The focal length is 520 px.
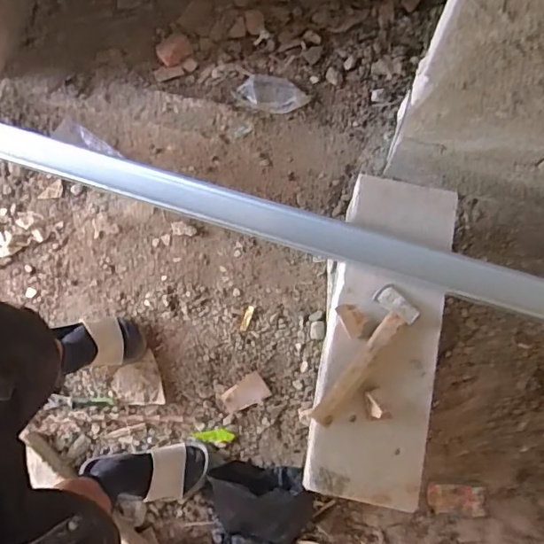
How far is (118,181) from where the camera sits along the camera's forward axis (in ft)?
3.426

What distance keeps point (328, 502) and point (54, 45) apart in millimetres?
1299

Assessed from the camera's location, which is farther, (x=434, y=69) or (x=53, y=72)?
(x=53, y=72)

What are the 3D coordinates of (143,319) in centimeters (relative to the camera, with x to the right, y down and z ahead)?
(-29.9, 11.0, 121.7)

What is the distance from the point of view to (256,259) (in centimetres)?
122.6

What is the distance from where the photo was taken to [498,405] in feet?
3.725

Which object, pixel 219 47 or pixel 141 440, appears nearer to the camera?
pixel 141 440

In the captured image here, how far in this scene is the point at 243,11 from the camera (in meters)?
1.389

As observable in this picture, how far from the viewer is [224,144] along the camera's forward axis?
128.9 centimetres

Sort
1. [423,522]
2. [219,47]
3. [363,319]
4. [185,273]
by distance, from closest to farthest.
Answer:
[363,319]
[423,522]
[185,273]
[219,47]

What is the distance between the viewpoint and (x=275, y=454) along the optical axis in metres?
1.138

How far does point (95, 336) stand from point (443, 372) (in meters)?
0.765

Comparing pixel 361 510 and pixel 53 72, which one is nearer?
pixel 361 510

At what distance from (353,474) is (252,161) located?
0.742 m

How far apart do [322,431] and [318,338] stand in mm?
284

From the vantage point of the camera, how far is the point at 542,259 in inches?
46.66

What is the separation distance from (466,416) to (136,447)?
71.6cm

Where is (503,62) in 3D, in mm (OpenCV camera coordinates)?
(344, -311, 779)

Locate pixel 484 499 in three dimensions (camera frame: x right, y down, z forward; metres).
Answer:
(0.441, 0.473, 1.091)

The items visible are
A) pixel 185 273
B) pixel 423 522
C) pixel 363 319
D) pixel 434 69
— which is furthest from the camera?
pixel 185 273

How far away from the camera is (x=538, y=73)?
0.780 metres

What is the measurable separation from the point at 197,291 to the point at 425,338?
53.3 cm

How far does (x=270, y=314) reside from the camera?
1.199 m
